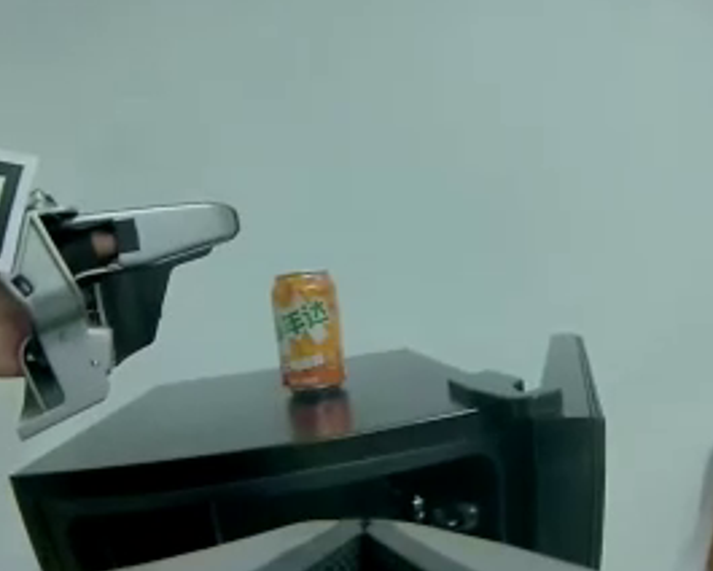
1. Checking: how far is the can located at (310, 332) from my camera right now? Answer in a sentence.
The depth is 0.374 meters.
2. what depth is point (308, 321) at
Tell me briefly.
Estimated at 0.374 meters.
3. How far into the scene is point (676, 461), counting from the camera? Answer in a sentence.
I'd say 0.834 meters.
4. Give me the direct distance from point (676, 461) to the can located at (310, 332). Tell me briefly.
Close to 1.071 meters.
